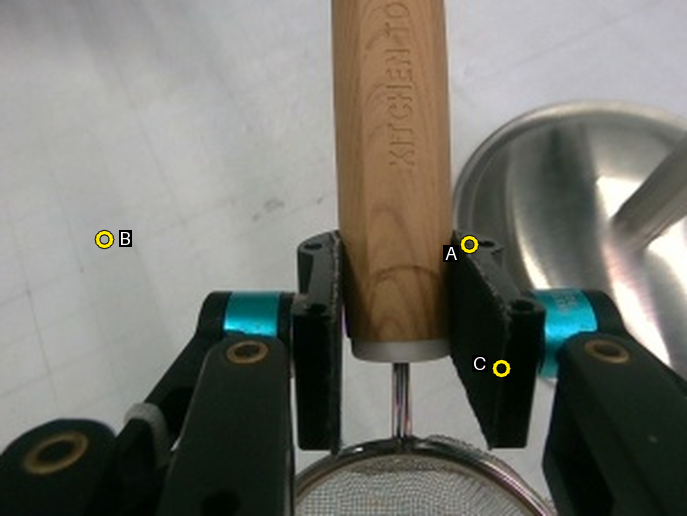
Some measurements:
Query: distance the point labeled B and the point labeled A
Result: 18.5 centimetres
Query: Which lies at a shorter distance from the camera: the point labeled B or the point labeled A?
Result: the point labeled A
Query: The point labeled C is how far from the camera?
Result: 7.1 centimetres
